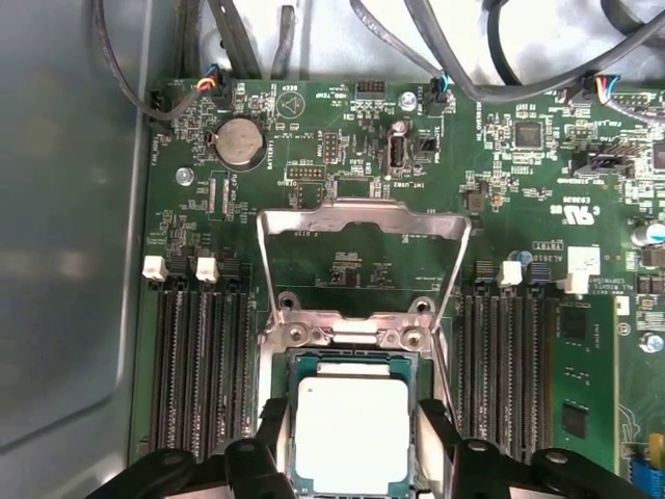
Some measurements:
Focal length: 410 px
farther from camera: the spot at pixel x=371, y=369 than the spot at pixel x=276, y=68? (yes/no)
No
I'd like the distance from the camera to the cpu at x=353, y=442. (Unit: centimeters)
15.5
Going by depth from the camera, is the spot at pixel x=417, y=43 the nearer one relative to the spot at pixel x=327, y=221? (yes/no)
No
